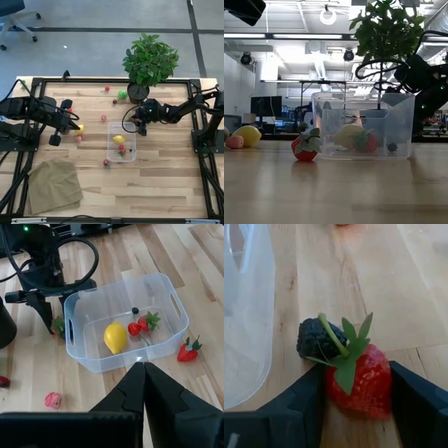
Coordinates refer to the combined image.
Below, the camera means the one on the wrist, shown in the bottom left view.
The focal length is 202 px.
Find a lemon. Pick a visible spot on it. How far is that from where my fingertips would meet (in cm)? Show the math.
Where the fingertips would meet: at (147, 373), depth ≈ 11.0 cm
Lemon: at (115, 337), depth ≈ 35.8 cm
Forward = object depth - fingertip depth = 35.8 - 11.0 = 24.8 cm
Right of the fingertips ≈ -3.3 cm
Down from the fingertips ≈ -2.0 cm
Distance = sqrt(forward^2 + right^2 + down^2) = sqrt(24.8^2 + (-3.3)^2 + (-2.0)^2) = 25.1 cm
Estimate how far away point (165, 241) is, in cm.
53.7
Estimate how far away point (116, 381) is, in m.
0.347
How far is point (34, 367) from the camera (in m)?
0.381
